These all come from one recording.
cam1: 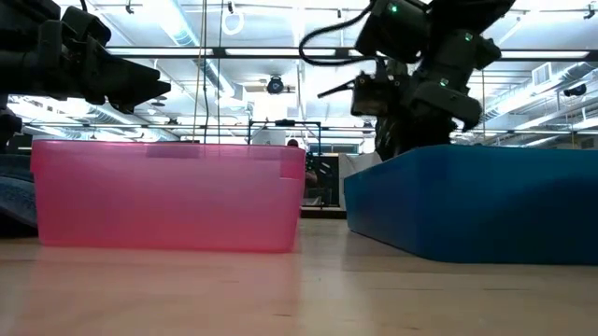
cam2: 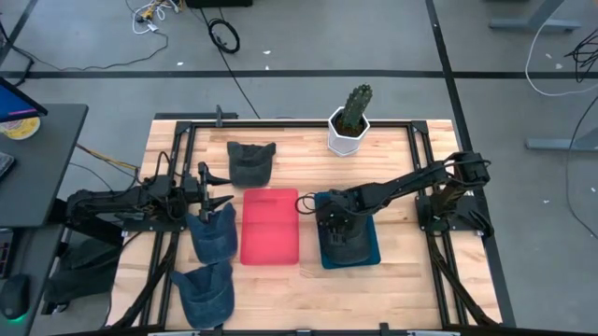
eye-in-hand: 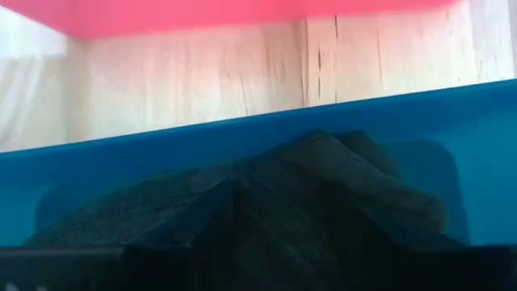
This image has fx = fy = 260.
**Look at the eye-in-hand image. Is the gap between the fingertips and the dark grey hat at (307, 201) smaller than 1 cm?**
Nope

